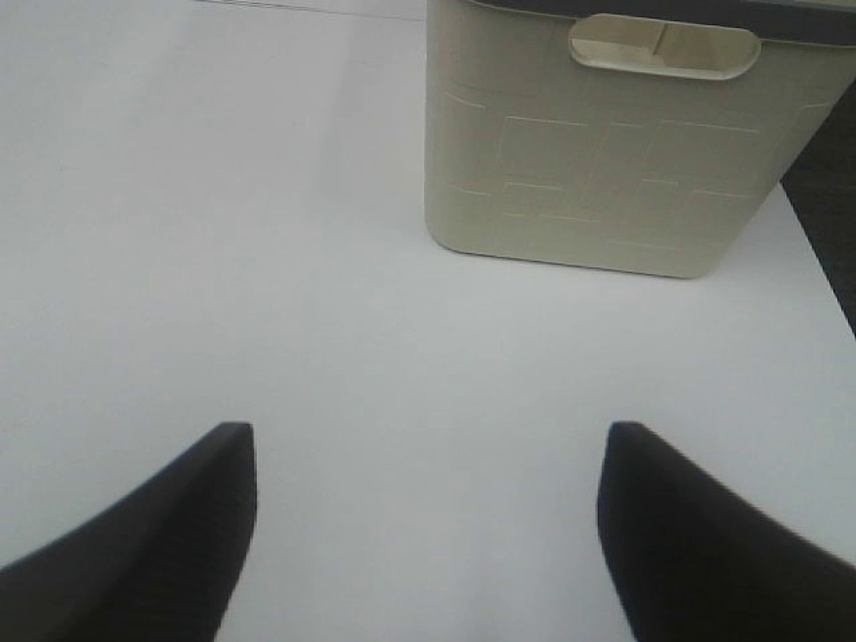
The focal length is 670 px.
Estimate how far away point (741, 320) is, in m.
0.46
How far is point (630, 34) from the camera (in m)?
0.62
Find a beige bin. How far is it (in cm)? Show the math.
Position in the image: (607, 149)
Edge pixels: (425, 139), (809, 139)
Size in pixels = 809 − 425 = 384 px
Real size ≈ 21.0 cm
Distance = focal length × real size / size in pixels = 670 × 21.0 / 384 = 36.6 cm
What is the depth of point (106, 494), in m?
0.35
